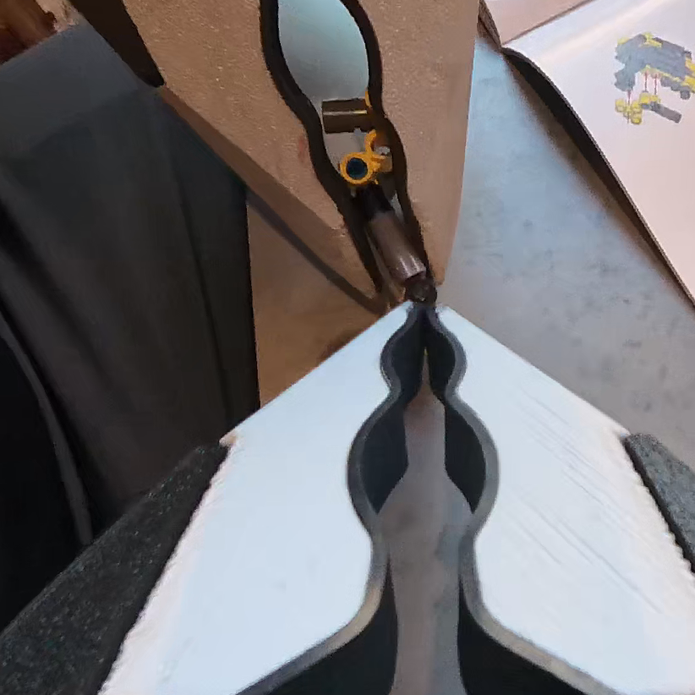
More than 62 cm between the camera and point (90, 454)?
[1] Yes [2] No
2
